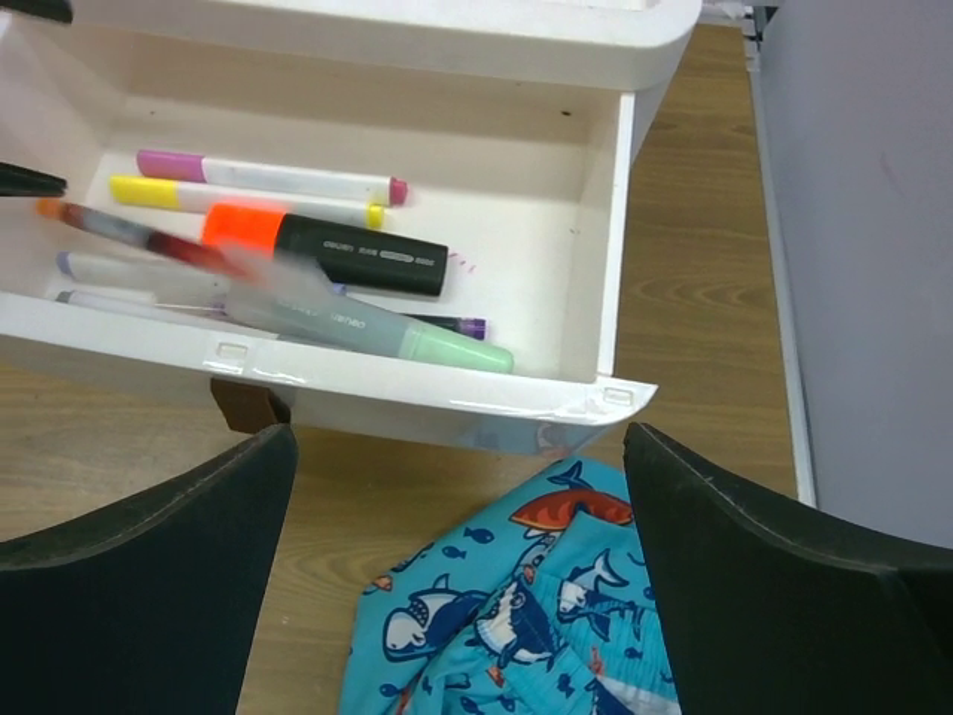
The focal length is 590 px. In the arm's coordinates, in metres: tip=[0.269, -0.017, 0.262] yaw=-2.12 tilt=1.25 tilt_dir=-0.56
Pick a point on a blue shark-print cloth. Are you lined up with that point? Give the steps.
Blue shark-print cloth: at (524, 614)
Spot straight below the gripper: (450, 530)
Offset right in the picture ≈ 0.042 m
Offset up in the picture ≈ -0.048 m
Picture right, in the arm's axes = (cos(yaw), sin(yaw)) = (cos(-2.12), sin(-2.12)) = (-0.522, -0.853)
Picture up, in the arm's axes = (-sin(yaw), cos(yaw)) = (0.853, -0.522)
Move = offset right · picture right + offset up · picture up = 0.042 · (-0.522, -0.853) + (-0.048) · (0.853, -0.522) = (-0.063, -0.011) m
Target = tip + move = (0.269, -0.017) + (-0.063, -0.011) = (0.206, -0.028) m
Length of the move = √((-0.063)² + (-0.011)²) = 0.064 m
Lined up (within 0.02 m)? 0.064 ≥ 0.02, so no
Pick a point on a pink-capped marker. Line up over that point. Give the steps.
Pink-capped marker: at (160, 164)
Spot straight below the gripper: (450, 530)
Offset right in the picture ≈ -0.135 m
Offset up in the picture ≈ 0.144 m
Picture right, in the arm's axes = (cos(yaw), sin(yaw)) = (cos(-2.12), sin(-2.12)) = (-0.522, -0.853)
Picture up, in the arm's axes = (-sin(yaw), cos(yaw)) = (0.853, -0.522)
Move = offset right · picture right + offset up · picture up = -0.135 · (-0.522, -0.853) + 0.144 · (0.853, -0.522) = (0.193, 0.040) m
Target = tip + move = (0.269, -0.017) + (0.193, 0.040) = (0.462, 0.023) m
Length of the move = √(0.193² + 0.040²) = 0.197 m
Lined up before the move (within 0.02 m)? 0.197 ≥ 0.02, so no
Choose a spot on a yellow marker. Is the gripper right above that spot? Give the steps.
Yellow marker: at (186, 197)
Spot straight below the gripper: (450, 530)
Offset right in the picture ≈ -0.120 m
Offset up in the picture ≈ 0.128 m
Picture right, in the arm's axes = (cos(yaw), sin(yaw)) = (cos(-2.12), sin(-2.12)) = (-0.522, -0.853)
Picture up, in the arm's axes = (-sin(yaw), cos(yaw)) = (0.853, -0.522)
Move = offset right · picture right + offset up · picture up = -0.120 · (-0.522, -0.853) + 0.128 · (0.853, -0.522) = (0.172, 0.036) m
Target = tip + move = (0.269, -0.017) + (0.172, 0.036) = (0.441, 0.019) m
Length of the move = √(0.172² + 0.036²) = 0.176 m
Lined up (within 0.02 m)? 0.176 ≥ 0.02, so no
